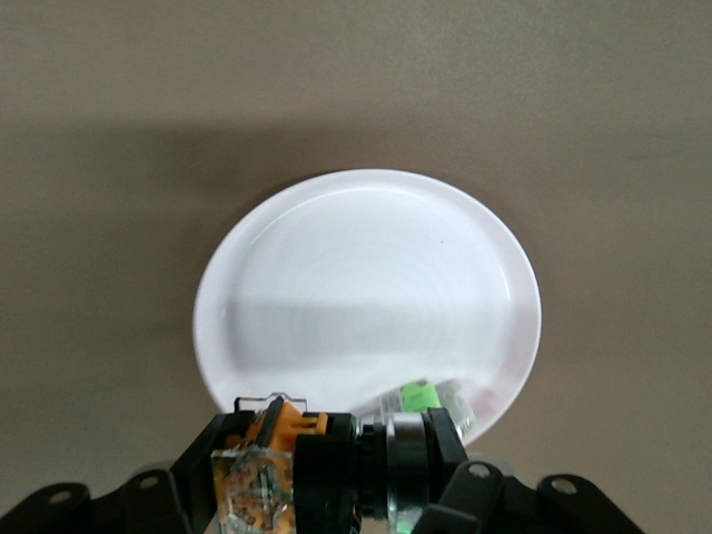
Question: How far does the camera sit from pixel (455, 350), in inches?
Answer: Approximately 9.9 inches.

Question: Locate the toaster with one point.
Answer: I don't see a toaster.

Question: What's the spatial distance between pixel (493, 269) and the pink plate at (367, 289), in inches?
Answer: Approximately 2.7 inches.

